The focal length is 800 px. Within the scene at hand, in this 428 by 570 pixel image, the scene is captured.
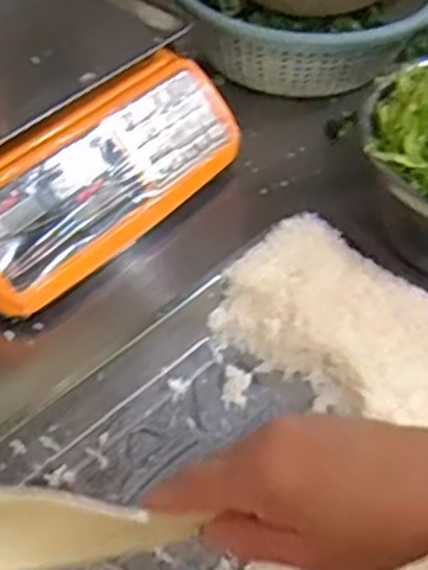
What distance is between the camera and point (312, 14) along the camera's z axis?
0.956 meters

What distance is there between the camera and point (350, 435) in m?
0.355

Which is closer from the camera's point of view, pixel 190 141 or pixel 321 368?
pixel 321 368

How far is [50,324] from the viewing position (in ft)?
2.486

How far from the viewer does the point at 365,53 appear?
37.85 inches

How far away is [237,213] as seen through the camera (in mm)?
928

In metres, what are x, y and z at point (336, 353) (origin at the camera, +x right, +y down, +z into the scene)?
(0.101, 0.057, 0.668)

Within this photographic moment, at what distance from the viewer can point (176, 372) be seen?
695 millimetres

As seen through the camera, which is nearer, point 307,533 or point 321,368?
point 307,533

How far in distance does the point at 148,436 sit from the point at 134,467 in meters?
0.031

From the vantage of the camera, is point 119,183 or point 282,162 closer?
point 119,183

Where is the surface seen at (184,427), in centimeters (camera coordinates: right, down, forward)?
(-2.5, 11.8, 66.3)

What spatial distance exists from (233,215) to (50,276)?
0.884 feet

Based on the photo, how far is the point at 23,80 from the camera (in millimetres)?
1026

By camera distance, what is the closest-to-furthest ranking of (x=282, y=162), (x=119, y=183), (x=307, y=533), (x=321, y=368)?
(x=307, y=533), (x=321, y=368), (x=119, y=183), (x=282, y=162)

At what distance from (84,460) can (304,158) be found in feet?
1.594

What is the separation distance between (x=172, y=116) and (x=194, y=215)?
0.397 ft

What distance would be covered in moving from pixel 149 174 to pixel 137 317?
0.176 m

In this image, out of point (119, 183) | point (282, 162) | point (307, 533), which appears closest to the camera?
point (307, 533)

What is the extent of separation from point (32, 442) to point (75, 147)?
297mm

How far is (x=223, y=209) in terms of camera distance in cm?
92.1

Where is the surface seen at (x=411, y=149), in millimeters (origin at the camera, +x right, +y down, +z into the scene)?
(180, -123, 745)

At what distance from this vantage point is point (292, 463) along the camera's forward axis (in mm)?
347
